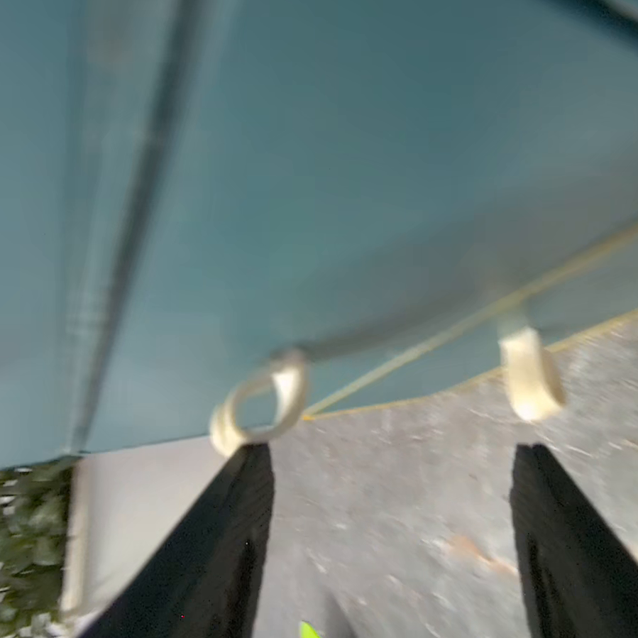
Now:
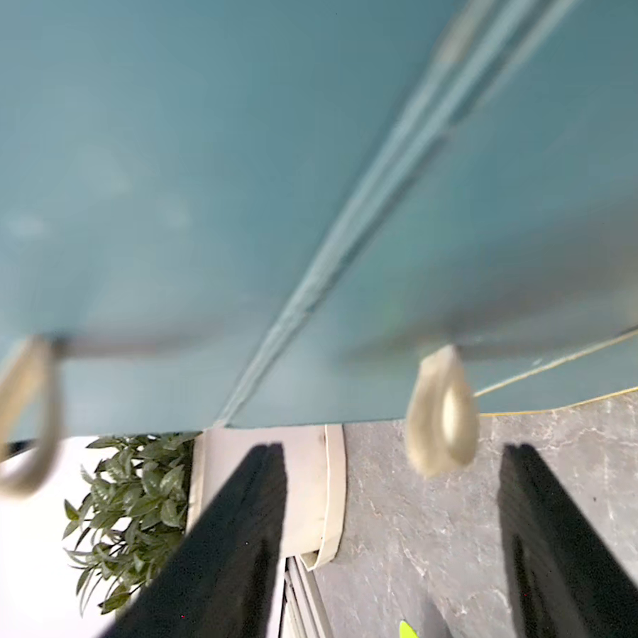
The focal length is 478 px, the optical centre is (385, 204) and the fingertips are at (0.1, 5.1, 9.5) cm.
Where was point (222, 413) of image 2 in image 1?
[72, 439]
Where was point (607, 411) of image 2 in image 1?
[482, 391]
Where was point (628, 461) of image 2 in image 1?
[500, 437]
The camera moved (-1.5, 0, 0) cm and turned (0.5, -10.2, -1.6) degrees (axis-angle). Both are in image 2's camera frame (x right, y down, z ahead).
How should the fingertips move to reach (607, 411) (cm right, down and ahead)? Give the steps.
In image 1: (482, 391)
Lens distortion: small
Corrected for the turn = (482, 391) rotated by (-0.5, 10.2, 1.6) degrees = (570, 410)
Parallax in x = 570 - 607 = -37 px
Pixels from centre = 570 - 385 = 185 px
Depth = (focal length * move right - pixels from centre * move ahead) / parallax = (478 * (-1.5) - 185 * 0) / (-37) = (-717 - 0) / (-37) = -717 / (-37) = 19.4 cm
Right of the camera: about 9.0 cm
Down from the camera: about 7.8 cm
Offset = (right, down, depth) - fingertips = (9.0, 7.8, 19.4) - (0.1, 5.1, 9.5) = (8.9, 2.7, 9.9) cm
Between the fingers? no
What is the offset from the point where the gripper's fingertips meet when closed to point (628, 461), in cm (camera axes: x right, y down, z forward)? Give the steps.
In image 1: (500, 437)
Lens distortion: small
Corrected for the turn = (500, 437) rotated by (-0.5, 10.2, 1.6) degrees = (589, 461)
Parallax in x = 589 - 628 = -39 px
Pixels from centre = 589 - 385 = 204 px
Depth = (focal length * move right - pixels from centre * move ahead) / parallax = (478 * (-1.5) - 204 * 0) / (-39) = (-717 - 0) / (-39) = -717 / (-39) = 18.4 cm
Right of the camera: about 9.3 cm
Down from the camera: about 9.2 cm
Offset = (right, down, depth) - fingertips = (9.3, 9.2, 18.4) - (0.1, 5.1, 9.5) = (9.2, 4.1, 8.9) cm
Between the fingers? no
